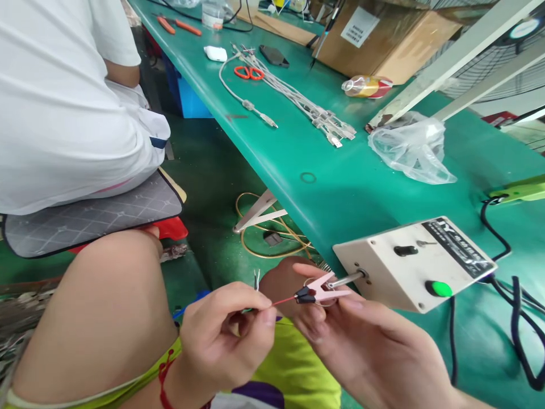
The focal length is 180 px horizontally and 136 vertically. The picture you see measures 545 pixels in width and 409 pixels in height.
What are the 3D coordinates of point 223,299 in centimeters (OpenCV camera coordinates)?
(-3.9, 9.8, 13.6)

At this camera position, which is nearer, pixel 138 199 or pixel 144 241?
pixel 144 241

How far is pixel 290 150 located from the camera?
1.131ft

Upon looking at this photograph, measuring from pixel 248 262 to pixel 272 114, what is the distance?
0.893 metres

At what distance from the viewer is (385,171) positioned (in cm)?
41.3

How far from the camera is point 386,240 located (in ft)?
0.691

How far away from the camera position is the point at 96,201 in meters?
0.405

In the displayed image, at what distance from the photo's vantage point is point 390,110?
0.451 m

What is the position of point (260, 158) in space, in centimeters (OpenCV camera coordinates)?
(-2.2, -10.8, 31.0)

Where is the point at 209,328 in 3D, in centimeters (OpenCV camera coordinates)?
(-4.9, 12.5, 13.1)

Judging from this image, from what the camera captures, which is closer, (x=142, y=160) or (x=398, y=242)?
(x=398, y=242)

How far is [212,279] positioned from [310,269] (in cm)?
84.6

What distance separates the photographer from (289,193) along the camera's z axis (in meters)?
0.288

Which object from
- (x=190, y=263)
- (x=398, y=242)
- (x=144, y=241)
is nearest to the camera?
(x=398, y=242)

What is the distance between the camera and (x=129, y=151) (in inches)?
12.51

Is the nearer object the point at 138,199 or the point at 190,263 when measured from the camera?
the point at 138,199

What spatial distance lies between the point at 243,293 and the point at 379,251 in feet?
0.487

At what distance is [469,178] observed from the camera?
56.1 centimetres

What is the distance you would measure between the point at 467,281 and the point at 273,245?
854mm

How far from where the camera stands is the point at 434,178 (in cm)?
41.2

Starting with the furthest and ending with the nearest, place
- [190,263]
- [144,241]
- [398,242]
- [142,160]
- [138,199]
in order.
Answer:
[190,263] > [138,199] > [142,160] > [144,241] > [398,242]

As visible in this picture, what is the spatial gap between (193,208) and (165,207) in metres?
0.614

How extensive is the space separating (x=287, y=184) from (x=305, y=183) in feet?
0.109
